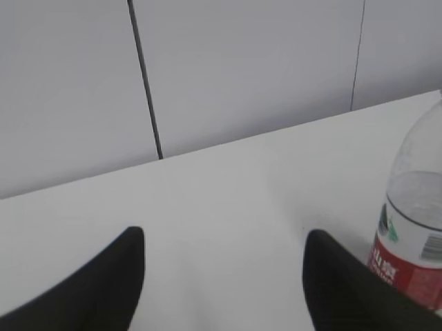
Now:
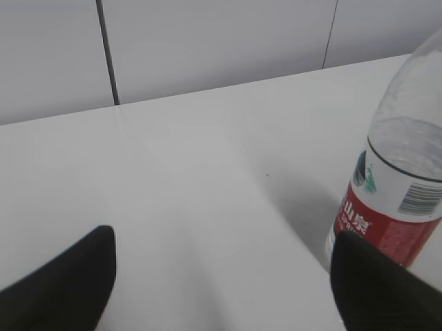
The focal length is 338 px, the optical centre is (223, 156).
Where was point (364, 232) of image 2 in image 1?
[392, 278]
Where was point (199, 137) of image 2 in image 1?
[235, 185]
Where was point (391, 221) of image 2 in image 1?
[415, 268]
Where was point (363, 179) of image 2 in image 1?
[386, 229]
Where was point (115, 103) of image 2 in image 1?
[159, 156]
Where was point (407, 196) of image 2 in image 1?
[426, 246]
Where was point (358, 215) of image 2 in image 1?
[385, 262]
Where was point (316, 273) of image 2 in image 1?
hidden
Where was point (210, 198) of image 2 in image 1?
[249, 245]
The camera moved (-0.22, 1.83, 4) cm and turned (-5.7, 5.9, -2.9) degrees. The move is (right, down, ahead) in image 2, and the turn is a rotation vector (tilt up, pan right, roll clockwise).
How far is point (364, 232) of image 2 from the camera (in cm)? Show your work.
Same point in image 1: (392, 278)
Lens distortion: small
Without the rotation = (392, 278) rotated by (5.7, -5.9, 2.9) degrees = (341, 244)
Shift in x = 341 - 364 = -23 px
Pixels from centre = 341 - 223 = 118 px
Depth = (focal length × move right - pixels from centre × move ahead) / shift = (338 × (-0.22) - 118 × 4) / (-23) = (-74.36 - 472) / (-23) = -546.36 / (-23) = 23.8 cm
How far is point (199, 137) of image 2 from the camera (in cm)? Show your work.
Same point in image 1: (235, 185)
Lens distortion: small
Without the rotation = (235, 185) rotated by (5.7, -5.9, 2.9) degrees = (200, 151)
Shift in y = 151 - 137 = 14 px
Pixels from centre = 151 - 156 = -5 px
Depth = (focal length × move down - pixels from centre × move ahead) / shift = (338 × 1.83 - (-5) × 4) / 14 = (618.54 - (-20)) / 14 = 638.54 / 14 = 45.6 cm
